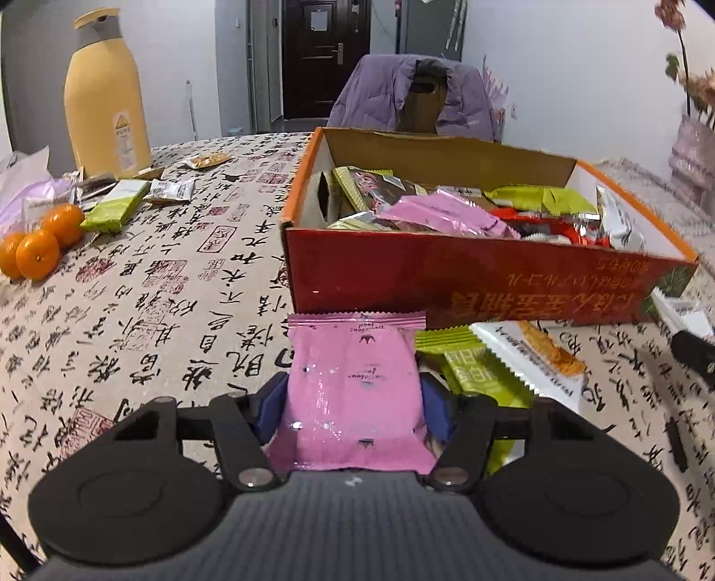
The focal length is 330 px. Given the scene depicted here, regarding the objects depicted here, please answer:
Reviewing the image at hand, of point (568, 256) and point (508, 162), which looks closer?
point (568, 256)

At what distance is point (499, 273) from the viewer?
0.550 ft

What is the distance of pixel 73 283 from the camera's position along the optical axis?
0.743 ft

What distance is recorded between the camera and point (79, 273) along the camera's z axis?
0.238m

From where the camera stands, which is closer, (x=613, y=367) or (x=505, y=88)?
(x=613, y=367)

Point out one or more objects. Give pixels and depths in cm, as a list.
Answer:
- green packet (114, 210): 29.3 cm
- pink snack packet (353, 380): 14.4 cm
- white cracker packet (532, 358): 13.9 cm
- yellow bottle (105, 96): 32.0 cm
- open red cardboard box (469, 282): 17.2 cm

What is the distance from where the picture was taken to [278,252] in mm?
263

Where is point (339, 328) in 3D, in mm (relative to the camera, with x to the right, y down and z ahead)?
(-8, 15, 171)

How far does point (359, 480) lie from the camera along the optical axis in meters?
0.059

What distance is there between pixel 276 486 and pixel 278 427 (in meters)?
0.071

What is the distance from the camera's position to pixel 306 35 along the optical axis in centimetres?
337.0

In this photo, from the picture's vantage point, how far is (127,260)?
0.830ft

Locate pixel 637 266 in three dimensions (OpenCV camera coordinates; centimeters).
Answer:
(18.9, -2.2, 16.3)

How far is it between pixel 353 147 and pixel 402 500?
345mm

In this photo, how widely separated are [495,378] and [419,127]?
1124mm

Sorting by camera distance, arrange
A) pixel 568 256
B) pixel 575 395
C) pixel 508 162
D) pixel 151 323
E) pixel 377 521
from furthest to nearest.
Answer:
pixel 508 162
pixel 151 323
pixel 568 256
pixel 575 395
pixel 377 521

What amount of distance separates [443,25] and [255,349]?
3131 mm

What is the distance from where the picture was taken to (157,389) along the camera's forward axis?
15.9 cm
